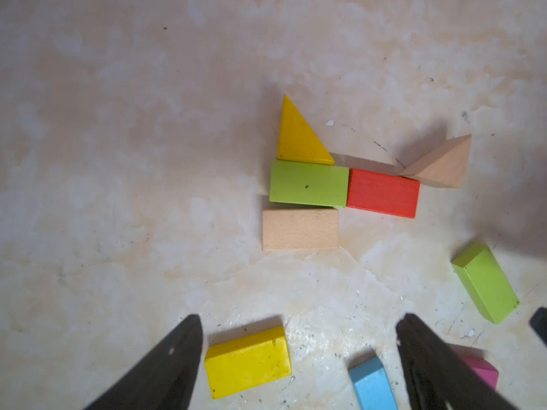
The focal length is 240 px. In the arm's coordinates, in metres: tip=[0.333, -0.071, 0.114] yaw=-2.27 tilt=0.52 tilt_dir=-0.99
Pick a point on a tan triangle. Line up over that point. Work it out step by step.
Tan triangle: at (441, 166)
Where the gripper would land: (279, 261)
Error right in the picture ≈ 0.120 m
Error up in the picture ≈ 0.070 m
Picture right, in the arm's axes = (cos(yaw), sin(yaw)) = (cos(-2.27), sin(-2.27)) = (-0.644, -0.765)
Picture up, in the arm's axes = (-sin(yaw), cos(yaw)) = (0.765, -0.644)
Move = error right × picture right + error up × picture up = 0.120 × (-0.644, -0.765) + 0.070 × (0.765, -0.644) = (-0.024, -0.137) m
Goal = tip + move = (0.333, -0.071) + (-0.024, -0.137) = (0.309, -0.208) m
Length of the move = √((-0.024)² + (-0.137)²) = 0.139 m
Lined up before moving (within 0.02 m)? 0.139 ≥ 0.02, so no
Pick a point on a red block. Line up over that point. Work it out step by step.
Red block: at (383, 192)
Where the gripper would land: (279, 261)
Error right in the picture ≈ 0.082 m
Error up in the picture ≈ 0.052 m
Picture right, in the arm's axes = (cos(yaw), sin(yaw)) = (cos(-2.27), sin(-2.27)) = (-0.644, -0.765)
Picture up, in the arm's axes = (-sin(yaw), cos(yaw)) = (0.765, -0.644)
Move = error right × picture right + error up × picture up = 0.082 × (-0.644, -0.765) + 0.052 × (0.765, -0.644) = (-0.013, -0.096) m
Goal = tip + move = (0.333, -0.071) + (-0.013, -0.096) = (0.320, -0.167) m
Length of the move = √((-0.013)² + (-0.096)²) = 0.097 m
Lined up before moving (within 0.02 m)? 0.097 ≥ 0.02, so no
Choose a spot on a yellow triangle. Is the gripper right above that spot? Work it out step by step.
Yellow triangle: at (298, 137)
Where the gripper would land: (279, 261)
Error right in the picture ≈ 0.012 m
Error up in the picture ≈ 0.087 m
Picture right, in the arm's axes = (cos(yaw), sin(yaw)) = (cos(-2.27), sin(-2.27)) = (-0.644, -0.765)
Picture up, in the arm's axes = (-sin(yaw), cos(yaw)) = (0.765, -0.644)
Move = error right × picture right + error up × picture up = 0.012 × (-0.644, -0.765) + 0.087 × (0.765, -0.644) = (0.059, -0.065) m
Goal = tip + move = (0.333, -0.071) + (0.059, -0.065) = (0.392, -0.136) m
Length of the move = √(0.059² + (-0.065)²) = 0.088 m
Lined up (within 0.02 m)? 0.088 ≥ 0.02, so no
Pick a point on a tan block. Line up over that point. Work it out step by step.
Tan block: at (300, 229)
Where the gripper would land: (279, 261)
Error right in the picture ≈ 0.016 m
Error up in the picture ≈ 0.025 m
Picture right, in the arm's axes = (cos(yaw), sin(yaw)) = (cos(-2.27), sin(-2.27)) = (-0.644, -0.765)
Picture up, in the arm's axes = (-sin(yaw), cos(yaw)) = (0.765, -0.644)
Move = error right × picture right + error up × picture up = 0.016 × (-0.644, -0.765) + 0.025 × (0.765, -0.644) = (0.009, -0.028) m
Goal = tip + move = (0.333, -0.071) + (0.009, -0.028) = (0.342, -0.099) m
Length of the move = √(0.009² + (-0.028)²) = 0.029 m
Lined up before moving (within 0.02 m)? 0.029 ≥ 0.02, so no
